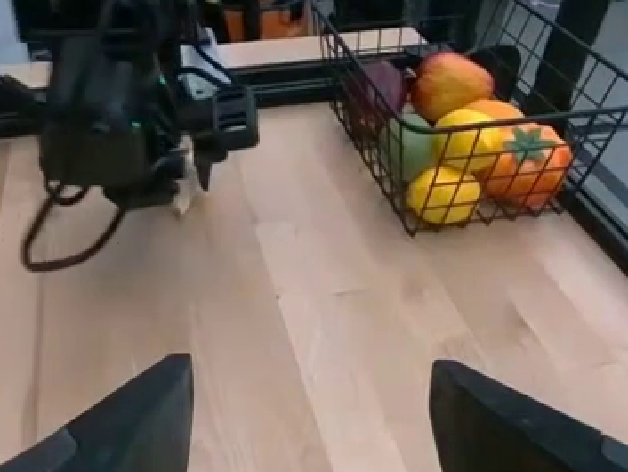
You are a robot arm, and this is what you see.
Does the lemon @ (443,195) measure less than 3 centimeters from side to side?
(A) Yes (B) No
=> B
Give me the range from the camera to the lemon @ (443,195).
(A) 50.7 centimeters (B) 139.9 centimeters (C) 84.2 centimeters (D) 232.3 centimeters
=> A
